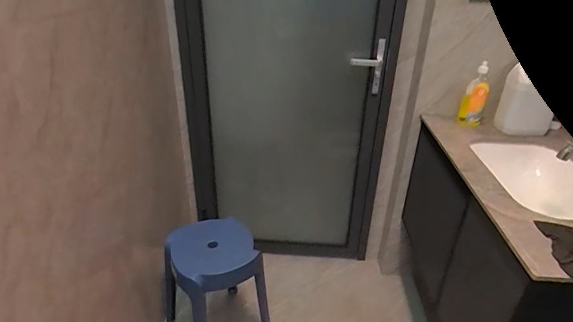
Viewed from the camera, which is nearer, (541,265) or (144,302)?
(541,265)

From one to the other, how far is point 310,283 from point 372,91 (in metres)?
0.918

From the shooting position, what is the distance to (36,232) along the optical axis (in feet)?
2.618

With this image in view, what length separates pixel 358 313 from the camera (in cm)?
158.7

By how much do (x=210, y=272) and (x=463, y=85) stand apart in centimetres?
103.5

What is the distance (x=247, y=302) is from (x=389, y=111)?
1.013 m

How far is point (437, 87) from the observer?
1.285 metres

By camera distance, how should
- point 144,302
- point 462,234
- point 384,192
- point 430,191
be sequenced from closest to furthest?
point 462,234
point 144,302
point 430,191
point 384,192

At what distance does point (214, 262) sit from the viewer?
3.977 feet

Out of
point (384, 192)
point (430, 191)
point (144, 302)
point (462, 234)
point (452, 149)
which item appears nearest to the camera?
point (462, 234)

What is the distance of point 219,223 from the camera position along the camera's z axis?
1356mm

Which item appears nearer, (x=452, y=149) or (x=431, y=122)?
(x=452, y=149)

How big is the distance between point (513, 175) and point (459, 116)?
0.262m

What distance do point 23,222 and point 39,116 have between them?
0.703 ft

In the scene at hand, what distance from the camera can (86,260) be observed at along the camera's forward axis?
100.5cm

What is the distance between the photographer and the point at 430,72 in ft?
4.147

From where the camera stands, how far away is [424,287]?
1.606m

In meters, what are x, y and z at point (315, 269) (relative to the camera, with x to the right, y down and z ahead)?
(0.139, 0.524, 1.800)

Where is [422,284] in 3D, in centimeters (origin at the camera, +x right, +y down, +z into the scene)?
(58.6, 53.2, 161.5)

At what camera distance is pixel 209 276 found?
1159mm

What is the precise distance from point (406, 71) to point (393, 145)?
0.983 ft

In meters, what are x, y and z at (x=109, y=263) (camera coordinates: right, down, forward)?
(-0.536, 0.310, 1.132)

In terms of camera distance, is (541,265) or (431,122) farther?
(431,122)
